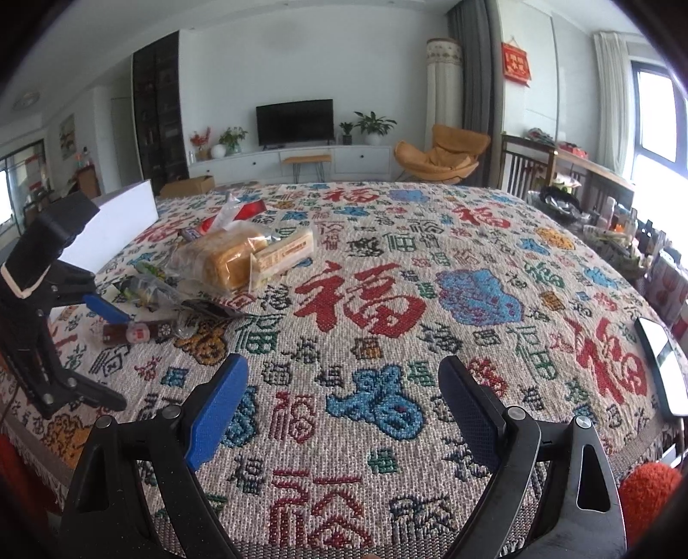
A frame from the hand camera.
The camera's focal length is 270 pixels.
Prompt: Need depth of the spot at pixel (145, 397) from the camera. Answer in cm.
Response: Looks like 15.2 centimetres.

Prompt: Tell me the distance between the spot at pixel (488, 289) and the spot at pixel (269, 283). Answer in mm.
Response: The distance is about 236 millimetres.

